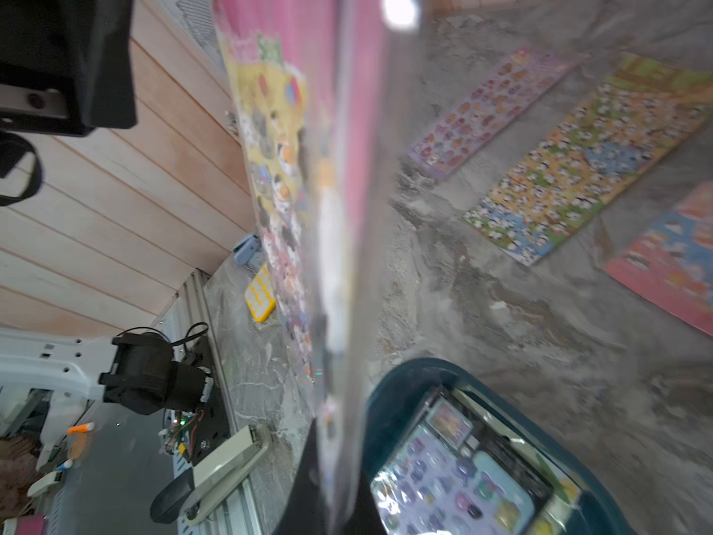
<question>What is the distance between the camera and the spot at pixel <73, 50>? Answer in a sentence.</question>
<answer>I'd say 108 mm.</answer>
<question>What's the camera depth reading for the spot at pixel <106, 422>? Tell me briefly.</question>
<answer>Somewhere near 620 mm.</answer>
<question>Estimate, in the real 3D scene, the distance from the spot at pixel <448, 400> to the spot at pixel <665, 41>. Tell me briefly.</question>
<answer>Roughly 394 mm.</answer>
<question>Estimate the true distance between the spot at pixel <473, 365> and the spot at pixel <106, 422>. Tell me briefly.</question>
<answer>Straight line: 776 mm.</answer>
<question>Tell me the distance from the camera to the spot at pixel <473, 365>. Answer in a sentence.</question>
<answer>I'd estimate 287 mm.</answer>
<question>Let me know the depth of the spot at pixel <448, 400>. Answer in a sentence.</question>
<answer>I'd estimate 267 mm.</answer>
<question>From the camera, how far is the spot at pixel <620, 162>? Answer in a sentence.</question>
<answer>Its depth is about 295 mm.</answer>
